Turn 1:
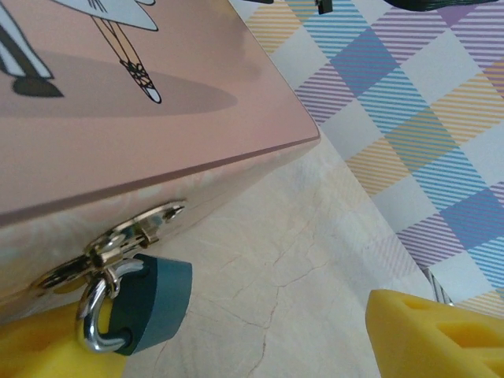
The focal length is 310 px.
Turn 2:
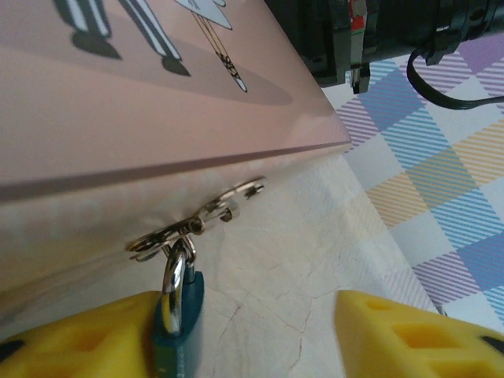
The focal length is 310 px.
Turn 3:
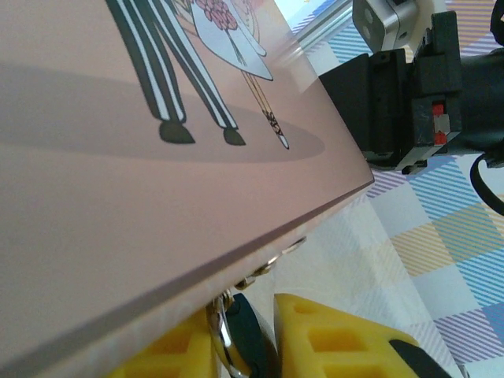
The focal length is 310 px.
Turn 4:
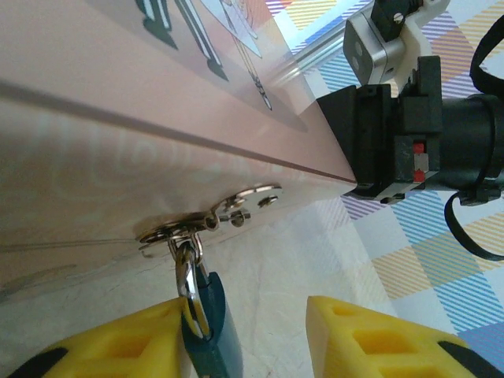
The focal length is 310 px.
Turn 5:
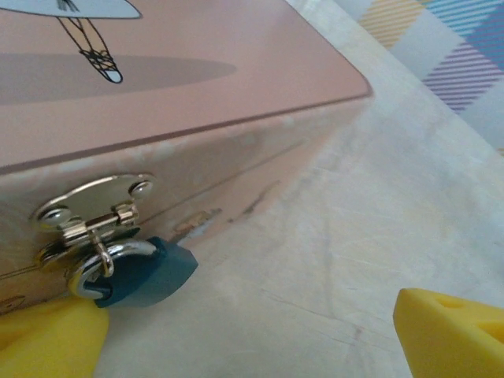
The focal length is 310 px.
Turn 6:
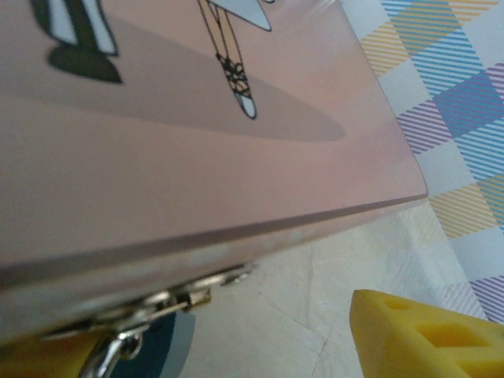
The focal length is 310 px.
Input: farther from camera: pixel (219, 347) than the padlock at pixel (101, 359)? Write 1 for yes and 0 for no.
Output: 1
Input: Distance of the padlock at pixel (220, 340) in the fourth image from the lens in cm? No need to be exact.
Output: Looking through the camera, the padlock at pixel (220, 340) in the fourth image is about 7 cm away.
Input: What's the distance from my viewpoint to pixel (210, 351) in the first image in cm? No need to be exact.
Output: The distance from the camera to pixel (210, 351) in the first image is 14 cm.
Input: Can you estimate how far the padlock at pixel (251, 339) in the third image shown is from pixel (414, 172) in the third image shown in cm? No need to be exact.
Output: The direct distance between pixel (414, 172) in the third image shown and the padlock at pixel (251, 339) in the third image shown works out to 18 cm.
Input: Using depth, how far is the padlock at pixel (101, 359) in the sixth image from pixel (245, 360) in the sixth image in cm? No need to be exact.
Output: A string stretched from the padlock at pixel (101, 359) in the sixth image to pixel (245, 360) in the sixth image would measure 8 cm.
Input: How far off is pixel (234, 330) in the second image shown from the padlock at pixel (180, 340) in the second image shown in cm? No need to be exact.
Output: The direct distance between the padlock at pixel (180, 340) in the second image shown and pixel (234, 330) in the second image shown works out to 8 cm.
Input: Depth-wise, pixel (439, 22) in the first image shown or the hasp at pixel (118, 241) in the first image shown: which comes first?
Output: When pixel (439, 22) in the first image shown and the hasp at pixel (118, 241) in the first image shown are compared by distance to the camera, the closer is the hasp at pixel (118, 241) in the first image shown.
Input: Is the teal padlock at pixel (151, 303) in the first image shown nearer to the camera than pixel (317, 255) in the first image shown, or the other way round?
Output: Comparing pixel (317, 255) in the first image shown and the teal padlock at pixel (151, 303) in the first image shown, the smaller distance from the camera belongs to the teal padlock at pixel (151, 303) in the first image shown.
